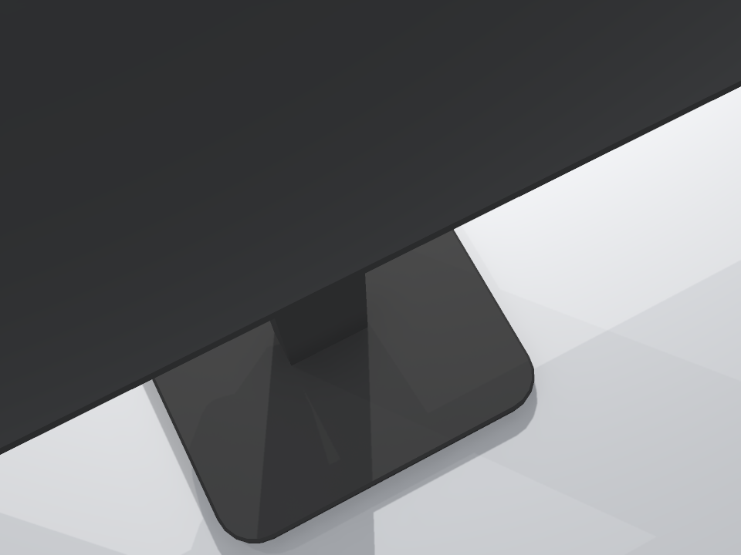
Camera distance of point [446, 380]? approx. 63.9 centimeters
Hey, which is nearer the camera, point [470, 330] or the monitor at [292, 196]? the monitor at [292, 196]
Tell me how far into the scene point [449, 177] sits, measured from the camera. approx. 45.7 centimeters
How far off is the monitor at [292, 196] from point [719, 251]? approx. 38.8 centimeters
